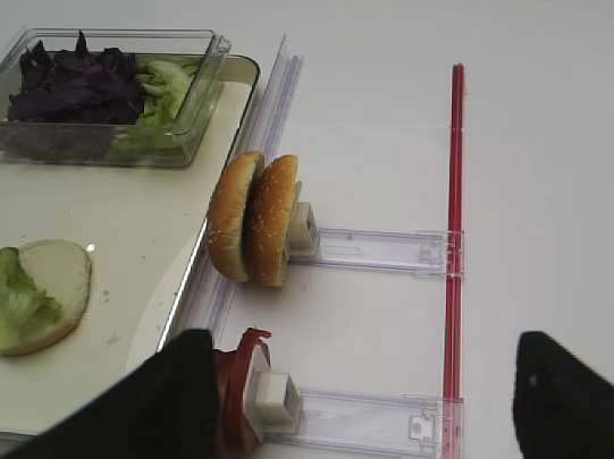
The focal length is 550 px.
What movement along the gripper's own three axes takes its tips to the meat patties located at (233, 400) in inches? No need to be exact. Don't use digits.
left by three inches; down by five inches; forward by five inches
